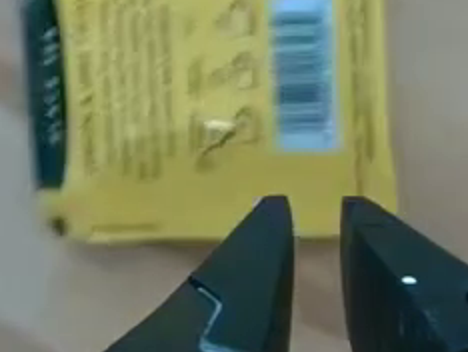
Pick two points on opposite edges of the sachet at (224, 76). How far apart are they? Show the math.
Physical span ≈ 7.4 cm
Edges: (28, 84), (387, 70)
Span in pixels = √((387 − 28)² + (84 − 70)²) = 359 px
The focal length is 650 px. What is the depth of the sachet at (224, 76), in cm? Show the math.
Depth = focal length × physical span / span in pixels = 650 × 7.4 / 359 = 13.4 cm
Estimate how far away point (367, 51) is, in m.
0.13
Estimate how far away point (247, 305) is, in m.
0.07
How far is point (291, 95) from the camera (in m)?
0.13
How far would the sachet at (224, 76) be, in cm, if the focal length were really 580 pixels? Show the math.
Depth = focal length × physical span / span in pixels = 580 × 7.4 / 359 = 12.0 cm
